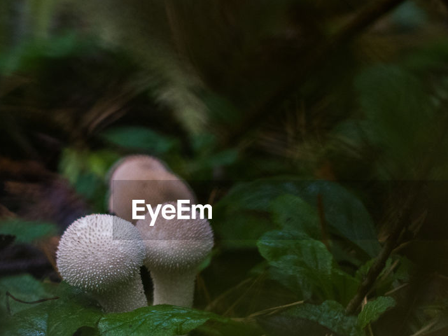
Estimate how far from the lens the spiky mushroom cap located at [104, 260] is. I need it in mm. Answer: Roughly 226 mm
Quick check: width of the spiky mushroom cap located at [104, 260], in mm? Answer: Roughly 31 mm
